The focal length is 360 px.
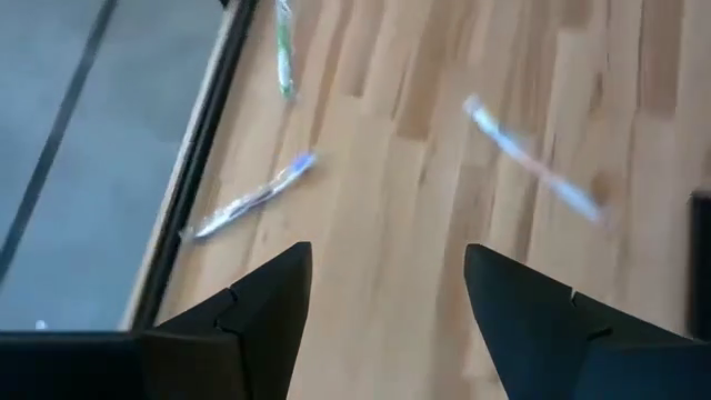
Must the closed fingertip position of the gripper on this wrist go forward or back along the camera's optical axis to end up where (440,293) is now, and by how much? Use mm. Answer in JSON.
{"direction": "forward", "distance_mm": 285}

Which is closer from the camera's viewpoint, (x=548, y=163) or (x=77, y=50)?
(x=548, y=163)

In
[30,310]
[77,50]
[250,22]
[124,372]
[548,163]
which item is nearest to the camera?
[124,372]

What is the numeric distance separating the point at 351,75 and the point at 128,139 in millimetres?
1454

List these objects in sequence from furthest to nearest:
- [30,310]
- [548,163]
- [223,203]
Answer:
[30,310] > [223,203] > [548,163]

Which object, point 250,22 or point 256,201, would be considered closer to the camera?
point 256,201

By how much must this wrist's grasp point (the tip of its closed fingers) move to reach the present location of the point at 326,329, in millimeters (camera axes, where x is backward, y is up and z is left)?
(-293, -122, 46)

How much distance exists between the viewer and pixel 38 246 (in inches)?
58.06

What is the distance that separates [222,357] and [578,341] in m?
0.057

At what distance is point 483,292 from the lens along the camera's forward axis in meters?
0.094

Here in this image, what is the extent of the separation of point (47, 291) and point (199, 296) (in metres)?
1.461

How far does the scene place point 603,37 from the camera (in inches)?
17.19

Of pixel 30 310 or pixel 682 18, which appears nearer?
pixel 682 18

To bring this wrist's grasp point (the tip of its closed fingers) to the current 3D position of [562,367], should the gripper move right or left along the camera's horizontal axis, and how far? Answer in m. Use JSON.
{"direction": "right", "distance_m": 0.027}

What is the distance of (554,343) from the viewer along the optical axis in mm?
66

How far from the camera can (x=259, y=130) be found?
47.3 centimetres

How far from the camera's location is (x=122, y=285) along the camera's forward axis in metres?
1.384

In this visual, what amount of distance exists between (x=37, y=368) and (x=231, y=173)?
451 millimetres

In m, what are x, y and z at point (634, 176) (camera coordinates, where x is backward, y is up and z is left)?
(-0.395, 0.030, -0.307)

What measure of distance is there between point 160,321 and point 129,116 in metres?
1.468

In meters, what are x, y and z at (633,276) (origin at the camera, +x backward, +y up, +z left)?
(-0.372, -0.076, -0.288)

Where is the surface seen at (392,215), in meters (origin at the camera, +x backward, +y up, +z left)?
(-0.422, -0.014, -0.040)

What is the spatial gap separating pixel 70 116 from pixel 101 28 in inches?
18.18

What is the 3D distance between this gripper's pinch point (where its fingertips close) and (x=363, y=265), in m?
0.309

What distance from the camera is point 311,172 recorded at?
449mm

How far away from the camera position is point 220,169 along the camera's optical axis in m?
0.467

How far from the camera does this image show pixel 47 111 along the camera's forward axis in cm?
163.7
